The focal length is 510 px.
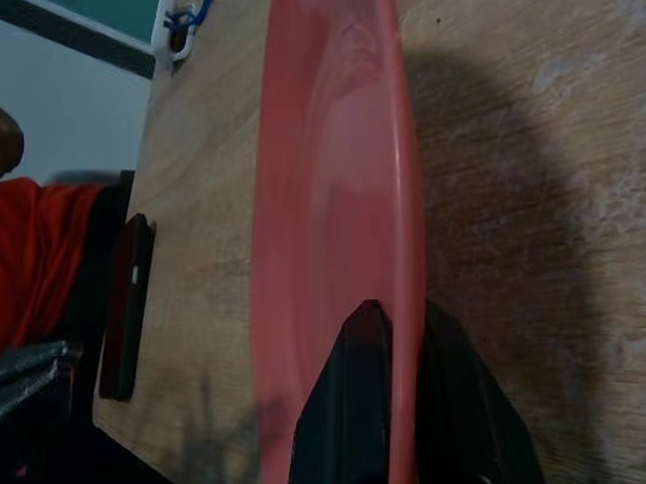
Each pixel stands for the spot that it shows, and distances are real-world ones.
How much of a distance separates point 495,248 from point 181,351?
0.940 ft

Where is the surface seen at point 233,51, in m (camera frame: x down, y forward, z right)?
(-0.159, 0.423, -0.075)

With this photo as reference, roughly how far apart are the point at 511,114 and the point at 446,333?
0.333 ft

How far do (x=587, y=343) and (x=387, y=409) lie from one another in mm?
76

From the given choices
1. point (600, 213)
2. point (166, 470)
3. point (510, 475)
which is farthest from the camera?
point (166, 470)

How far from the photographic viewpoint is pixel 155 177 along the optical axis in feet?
1.82

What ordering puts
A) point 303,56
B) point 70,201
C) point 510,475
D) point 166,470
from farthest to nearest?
point 70,201, point 166,470, point 303,56, point 510,475

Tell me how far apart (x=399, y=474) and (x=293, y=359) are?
13.6 centimetres

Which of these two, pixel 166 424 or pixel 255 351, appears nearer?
pixel 255 351

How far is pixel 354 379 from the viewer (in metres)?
0.07

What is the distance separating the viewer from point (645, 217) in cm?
11.7

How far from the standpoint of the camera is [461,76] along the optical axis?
0.18 meters

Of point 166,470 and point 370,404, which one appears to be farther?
point 166,470

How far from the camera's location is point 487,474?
0.06 m

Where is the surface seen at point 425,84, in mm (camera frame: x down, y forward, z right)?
(-60, 190, 39)

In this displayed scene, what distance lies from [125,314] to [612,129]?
0.46m

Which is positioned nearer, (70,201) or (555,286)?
(555,286)

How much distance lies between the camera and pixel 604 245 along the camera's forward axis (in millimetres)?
123

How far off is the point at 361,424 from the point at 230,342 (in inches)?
9.76

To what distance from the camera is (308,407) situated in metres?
0.08

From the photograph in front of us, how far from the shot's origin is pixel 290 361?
0.657 ft

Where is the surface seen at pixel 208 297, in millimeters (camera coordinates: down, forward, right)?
(39, 356, -80)

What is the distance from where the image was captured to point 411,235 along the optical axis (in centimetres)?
7.1
